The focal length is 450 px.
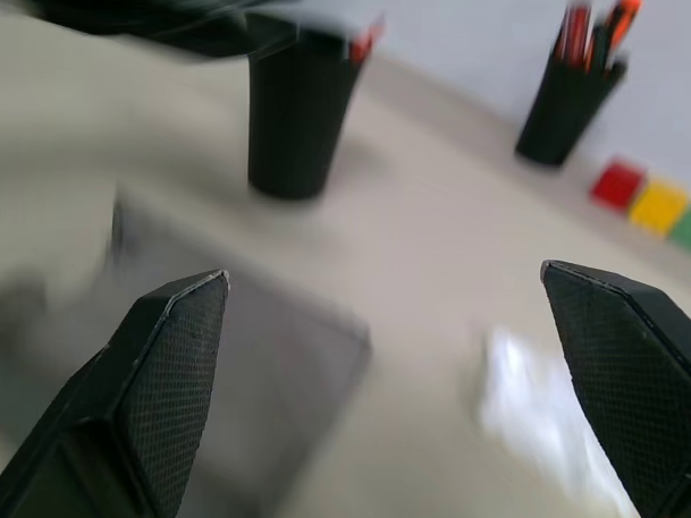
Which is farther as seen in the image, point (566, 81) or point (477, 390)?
point (566, 81)

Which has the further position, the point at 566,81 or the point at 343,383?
the point at 566,81

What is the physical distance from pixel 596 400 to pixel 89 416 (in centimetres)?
8.2

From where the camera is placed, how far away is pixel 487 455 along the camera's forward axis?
0.201 meters

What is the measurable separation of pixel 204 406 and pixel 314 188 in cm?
26.4

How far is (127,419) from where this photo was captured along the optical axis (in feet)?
0.188

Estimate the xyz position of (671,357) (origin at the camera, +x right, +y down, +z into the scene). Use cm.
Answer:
(4.6, 1.4, 6.3)

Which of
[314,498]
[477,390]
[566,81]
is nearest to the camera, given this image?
[314,498]

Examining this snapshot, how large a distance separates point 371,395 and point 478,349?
7.2cm

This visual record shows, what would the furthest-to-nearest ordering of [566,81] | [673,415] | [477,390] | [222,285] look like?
1. [566,81]
2. [477,390]
3. [222,285]
4. [673,415]

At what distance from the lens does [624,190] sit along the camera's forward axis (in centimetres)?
46.0

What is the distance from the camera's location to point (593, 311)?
0.082 metres

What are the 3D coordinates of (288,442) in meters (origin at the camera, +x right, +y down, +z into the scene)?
(-0.023, 0.076, 0.185)

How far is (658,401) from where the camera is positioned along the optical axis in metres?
0.064

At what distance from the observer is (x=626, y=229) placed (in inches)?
16.54

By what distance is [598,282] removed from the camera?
8.2 cm

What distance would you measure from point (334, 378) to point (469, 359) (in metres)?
0.077

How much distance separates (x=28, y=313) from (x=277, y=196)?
176 millimetres

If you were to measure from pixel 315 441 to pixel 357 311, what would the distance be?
8.2 cm

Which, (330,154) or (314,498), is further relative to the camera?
(330,154)

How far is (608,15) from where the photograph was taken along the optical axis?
17.83 inches

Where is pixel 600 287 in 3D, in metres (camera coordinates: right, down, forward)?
(0.046, 0.005, 0.080)

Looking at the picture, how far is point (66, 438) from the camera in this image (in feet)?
0.175
